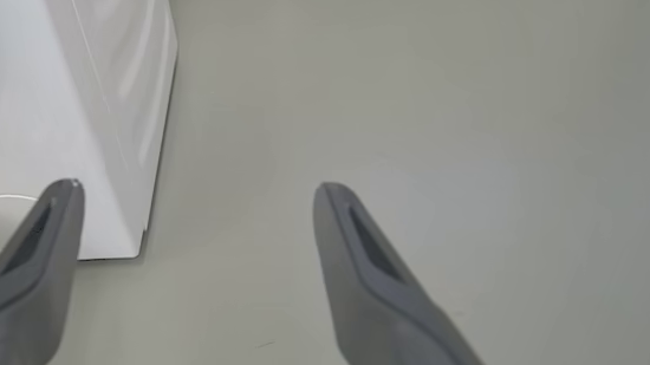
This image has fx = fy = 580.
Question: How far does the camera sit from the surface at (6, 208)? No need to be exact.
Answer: Approximately 51 centimetres.

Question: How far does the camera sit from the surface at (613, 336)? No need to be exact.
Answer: Approximately 55 centimetres.

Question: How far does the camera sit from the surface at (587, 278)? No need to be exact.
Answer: Approximately 59 centimetres.

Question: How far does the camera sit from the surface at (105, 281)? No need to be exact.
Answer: Approximately 58 centimetres.

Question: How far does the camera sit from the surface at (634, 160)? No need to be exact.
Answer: Approximately 69 centimetres.

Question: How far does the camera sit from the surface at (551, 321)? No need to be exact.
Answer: Approximately 56 centimetres.

